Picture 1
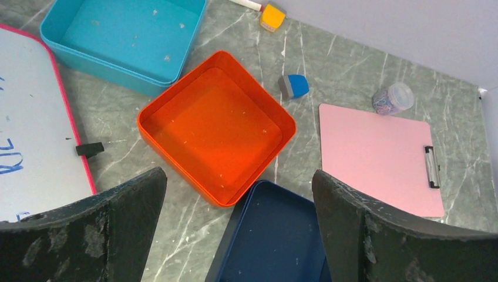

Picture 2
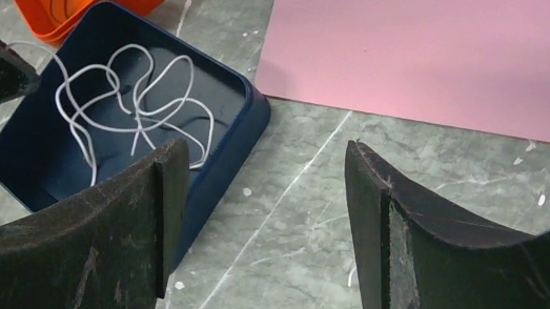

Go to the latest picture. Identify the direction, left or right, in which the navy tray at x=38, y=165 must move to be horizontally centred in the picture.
Right.
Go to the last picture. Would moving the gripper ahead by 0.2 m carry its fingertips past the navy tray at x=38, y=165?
Yes.
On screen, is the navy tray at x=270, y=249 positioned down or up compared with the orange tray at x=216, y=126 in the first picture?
Down.
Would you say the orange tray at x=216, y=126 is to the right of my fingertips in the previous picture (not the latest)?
No.
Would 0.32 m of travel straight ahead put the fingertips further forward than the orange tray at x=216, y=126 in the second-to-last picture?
Yes.
